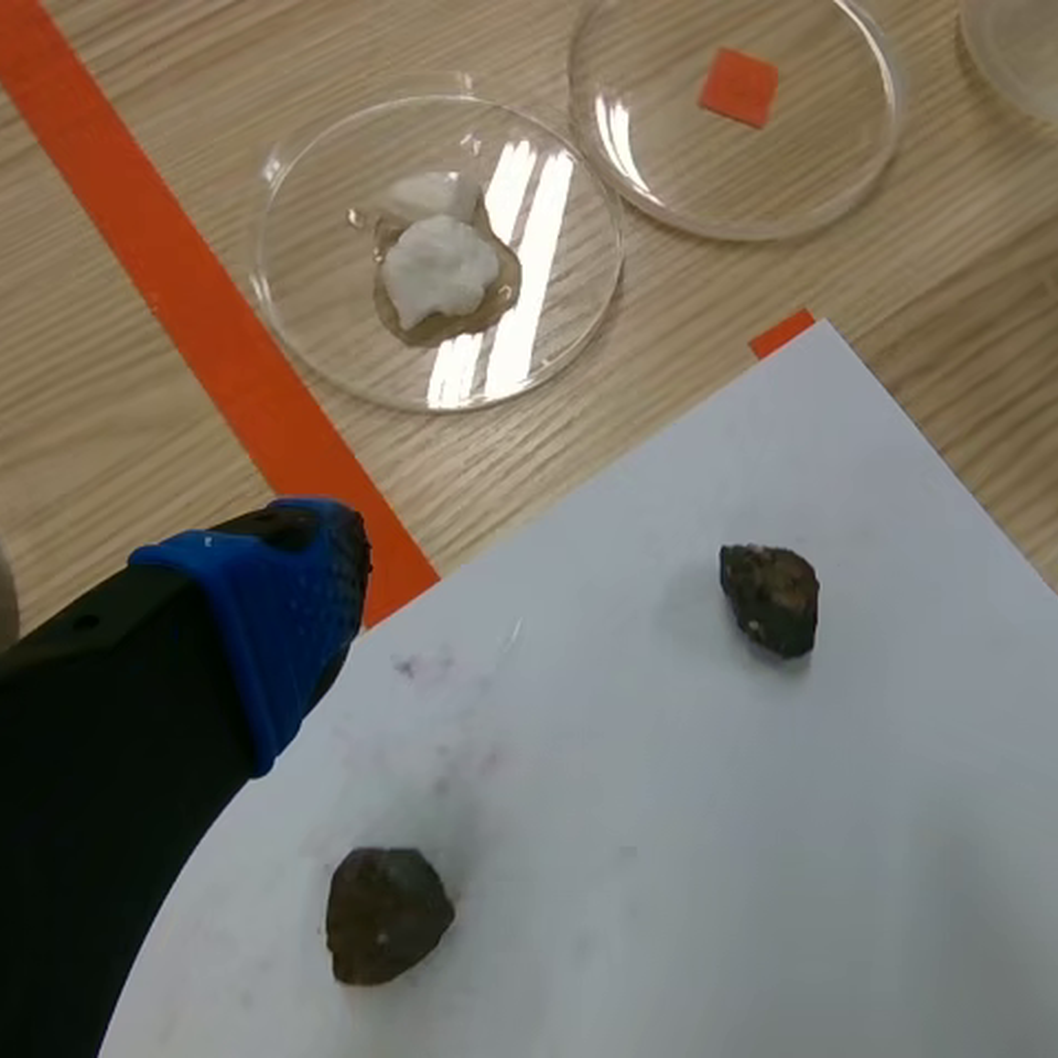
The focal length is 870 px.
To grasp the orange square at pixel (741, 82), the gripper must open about 1.9 centimetres.
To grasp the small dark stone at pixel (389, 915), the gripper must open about 2.4 centimetres.
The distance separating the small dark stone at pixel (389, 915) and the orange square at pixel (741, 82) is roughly 22.8 centimetres.
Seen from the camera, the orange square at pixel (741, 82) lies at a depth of 24.1 centimetres.
